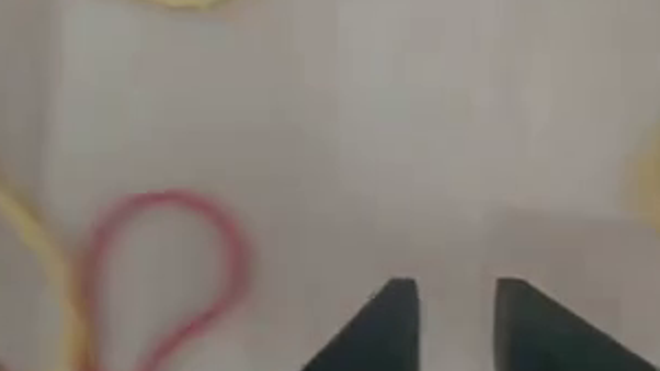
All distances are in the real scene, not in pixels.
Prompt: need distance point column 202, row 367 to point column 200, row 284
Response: About 0.7 in

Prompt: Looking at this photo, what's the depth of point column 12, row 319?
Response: About 5.9 in

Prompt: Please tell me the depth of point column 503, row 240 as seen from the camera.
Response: About 5.9 in

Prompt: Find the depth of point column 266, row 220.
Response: About 5.9 in

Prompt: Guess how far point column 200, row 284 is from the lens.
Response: About 5.9 in

